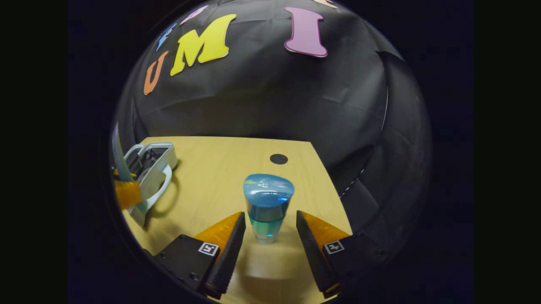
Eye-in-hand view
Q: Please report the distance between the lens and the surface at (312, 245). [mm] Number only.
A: 88
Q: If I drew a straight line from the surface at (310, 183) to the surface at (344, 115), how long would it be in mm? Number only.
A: 434
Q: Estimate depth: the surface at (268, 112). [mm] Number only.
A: 556
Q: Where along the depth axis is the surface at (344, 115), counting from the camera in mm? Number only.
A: 542
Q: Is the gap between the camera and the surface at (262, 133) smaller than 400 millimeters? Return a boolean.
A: False
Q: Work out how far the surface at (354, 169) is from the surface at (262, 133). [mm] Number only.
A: 609
